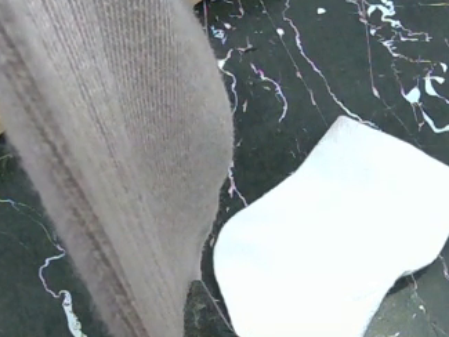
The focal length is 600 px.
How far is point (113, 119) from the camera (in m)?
0.08
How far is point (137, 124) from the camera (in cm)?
9.2
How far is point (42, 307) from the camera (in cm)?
30.9
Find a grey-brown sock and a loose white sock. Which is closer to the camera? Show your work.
Grey-brown sock: pixel (83, 75), depth ≈ 7.3 cm
Loose white sock: pixel (337, 246), depth ≈ 28.5 cm
Depths: 7.3 < 28.5
Answer: grey-brown sock
